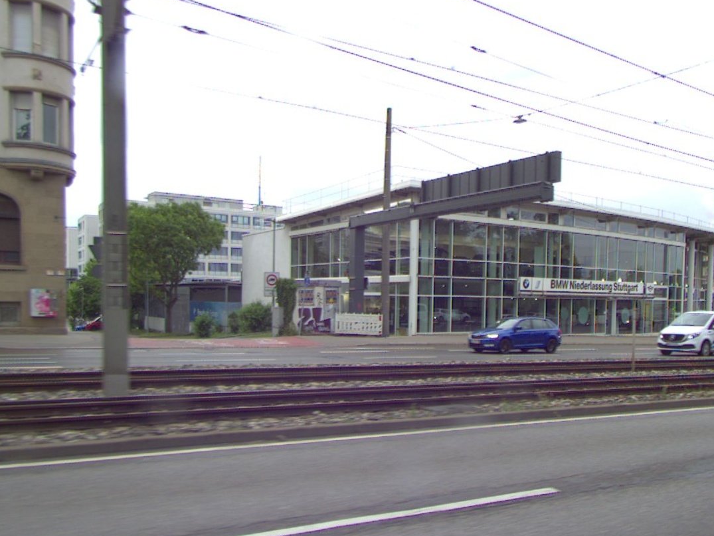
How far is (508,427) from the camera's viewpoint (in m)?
8.60

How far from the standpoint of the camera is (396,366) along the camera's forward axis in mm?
14516

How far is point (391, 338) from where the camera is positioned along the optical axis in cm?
2922

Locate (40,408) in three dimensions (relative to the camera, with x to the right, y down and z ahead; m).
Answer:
(-4.22, 1.80, 8.58)

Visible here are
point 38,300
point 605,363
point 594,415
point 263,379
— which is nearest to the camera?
point 594,415

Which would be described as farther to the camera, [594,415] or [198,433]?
[594,415]

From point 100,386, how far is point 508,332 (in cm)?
1847

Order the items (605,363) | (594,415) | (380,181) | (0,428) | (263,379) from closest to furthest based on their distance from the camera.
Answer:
(0,428) → (594,415) → (263,379) → (605,363) → (380,181)

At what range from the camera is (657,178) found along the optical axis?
5889 millimetres

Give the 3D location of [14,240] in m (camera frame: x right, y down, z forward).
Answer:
(-13.02, -0.99, 25.00)

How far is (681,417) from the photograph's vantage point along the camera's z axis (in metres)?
9.97

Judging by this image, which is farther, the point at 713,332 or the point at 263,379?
the point at 263,379

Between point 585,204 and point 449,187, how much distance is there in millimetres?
18730

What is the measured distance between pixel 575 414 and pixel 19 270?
72.4 ft

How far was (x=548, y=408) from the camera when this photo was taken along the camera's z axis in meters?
10.3

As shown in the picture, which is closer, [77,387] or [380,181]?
[77,387]

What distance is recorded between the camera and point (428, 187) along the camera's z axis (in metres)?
28.6

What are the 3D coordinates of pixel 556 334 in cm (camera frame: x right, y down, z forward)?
(845, 272, 2751)

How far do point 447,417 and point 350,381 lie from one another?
271 cm

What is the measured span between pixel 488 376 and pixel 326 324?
2004 centimetres

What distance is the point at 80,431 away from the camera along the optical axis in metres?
7.07

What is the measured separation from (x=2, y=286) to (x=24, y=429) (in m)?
19.9

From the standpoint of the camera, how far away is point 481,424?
29.3 ft
